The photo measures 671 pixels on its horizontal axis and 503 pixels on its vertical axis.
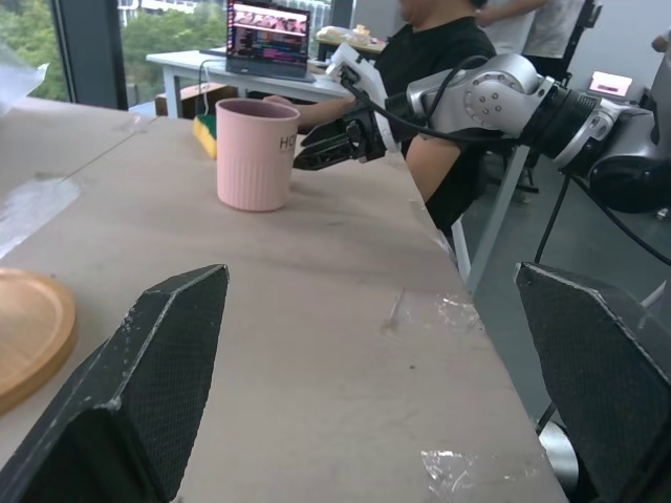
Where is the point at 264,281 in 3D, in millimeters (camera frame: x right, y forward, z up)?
(-54, 307, -23)

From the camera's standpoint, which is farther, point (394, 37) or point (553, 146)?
point (394, 37)

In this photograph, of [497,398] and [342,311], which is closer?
[497,398]

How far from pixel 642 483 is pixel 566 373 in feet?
0.07

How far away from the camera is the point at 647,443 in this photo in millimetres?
62

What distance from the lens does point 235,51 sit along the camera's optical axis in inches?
54.98

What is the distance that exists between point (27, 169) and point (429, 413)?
0.44 m

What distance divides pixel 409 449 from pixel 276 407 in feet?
0.23

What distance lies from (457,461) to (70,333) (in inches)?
8.51

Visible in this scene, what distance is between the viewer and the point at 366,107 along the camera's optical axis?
0.41 metres

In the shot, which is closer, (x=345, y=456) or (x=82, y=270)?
(x=345, y=456)

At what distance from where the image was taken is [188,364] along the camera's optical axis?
0.249 feet

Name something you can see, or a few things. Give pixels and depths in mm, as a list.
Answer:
- mug [257, 152]: 364 mm
- person [430, 63]: 871 mm

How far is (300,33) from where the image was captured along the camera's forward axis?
1383 mm

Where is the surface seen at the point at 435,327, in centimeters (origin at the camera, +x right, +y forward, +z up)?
(6.9, 29.1, -5.4)

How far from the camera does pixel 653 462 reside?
0.201ft

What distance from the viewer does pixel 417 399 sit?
0.23 meters

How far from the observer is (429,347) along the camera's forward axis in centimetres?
27.3
